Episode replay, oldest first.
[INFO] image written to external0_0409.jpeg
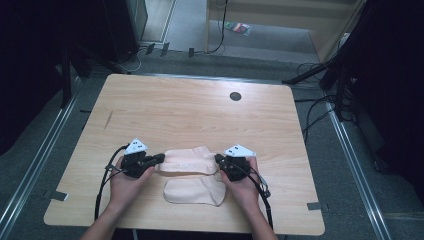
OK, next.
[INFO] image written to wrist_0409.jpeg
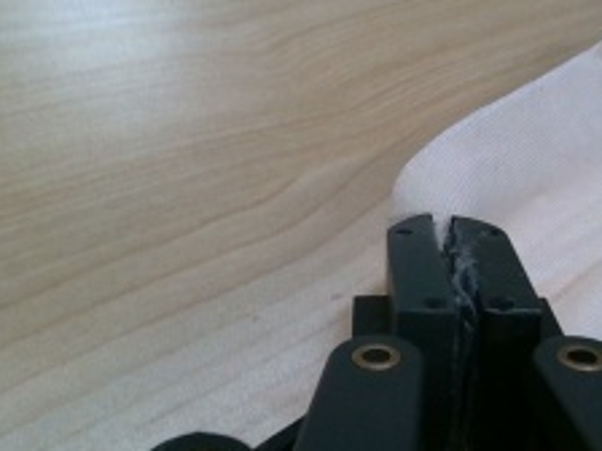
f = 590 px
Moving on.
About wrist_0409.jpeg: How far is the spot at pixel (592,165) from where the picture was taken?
~0.148 meters

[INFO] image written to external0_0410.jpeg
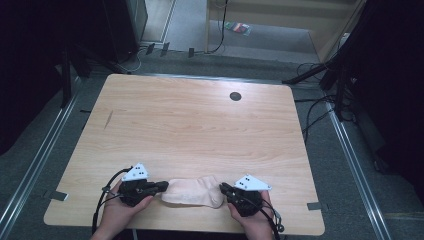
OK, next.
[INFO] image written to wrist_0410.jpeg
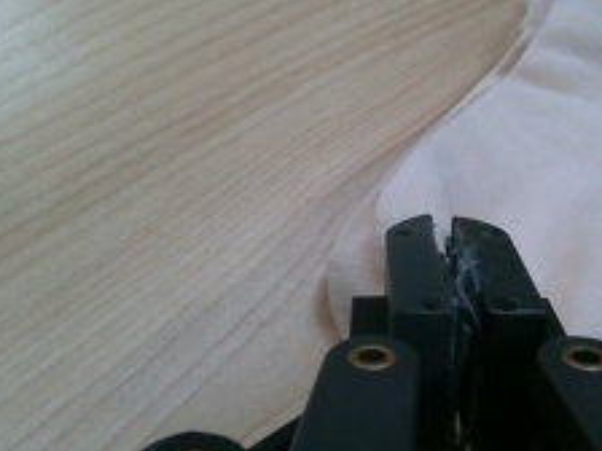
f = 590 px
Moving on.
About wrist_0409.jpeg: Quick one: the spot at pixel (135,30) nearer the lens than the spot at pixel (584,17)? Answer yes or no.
Yes

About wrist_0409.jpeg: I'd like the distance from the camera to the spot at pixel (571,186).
~0.143 meters

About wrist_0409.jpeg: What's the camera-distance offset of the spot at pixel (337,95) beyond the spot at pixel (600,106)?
~0.026 meters

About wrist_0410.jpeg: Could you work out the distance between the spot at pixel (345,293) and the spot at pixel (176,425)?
~0.042 meters

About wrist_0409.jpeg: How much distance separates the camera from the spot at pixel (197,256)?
~0.140 meters

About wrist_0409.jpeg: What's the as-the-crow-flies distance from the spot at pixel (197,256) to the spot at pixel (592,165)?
~0.104 meters

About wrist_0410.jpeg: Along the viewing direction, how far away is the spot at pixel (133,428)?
~0.112 meters

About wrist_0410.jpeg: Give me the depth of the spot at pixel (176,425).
~0.113 meters

